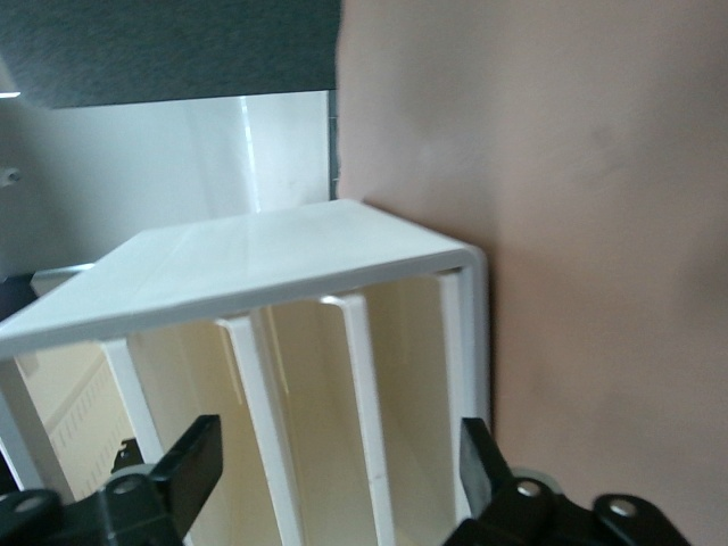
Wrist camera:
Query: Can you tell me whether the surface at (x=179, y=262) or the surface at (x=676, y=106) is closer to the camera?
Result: surface at (x=676, y=106)
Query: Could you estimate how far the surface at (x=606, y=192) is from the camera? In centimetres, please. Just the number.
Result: 18.3
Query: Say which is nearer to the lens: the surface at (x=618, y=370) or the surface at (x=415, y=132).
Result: surface at (x=618, y=370)
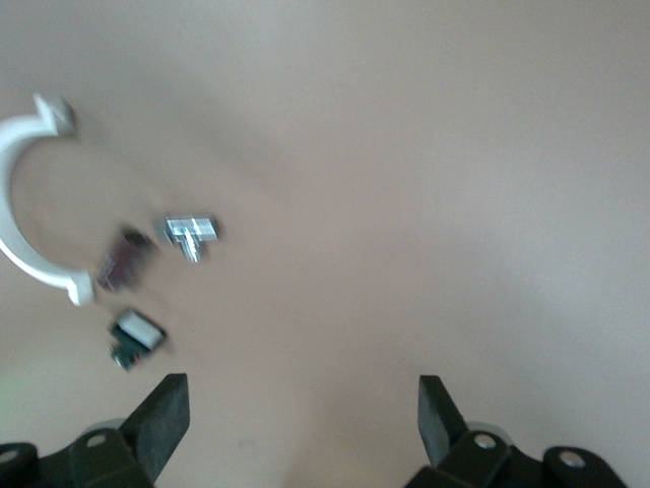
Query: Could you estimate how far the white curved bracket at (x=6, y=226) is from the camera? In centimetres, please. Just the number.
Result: 40.2
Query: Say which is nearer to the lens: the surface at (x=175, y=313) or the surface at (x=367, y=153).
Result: surface at (x=367, y=153)
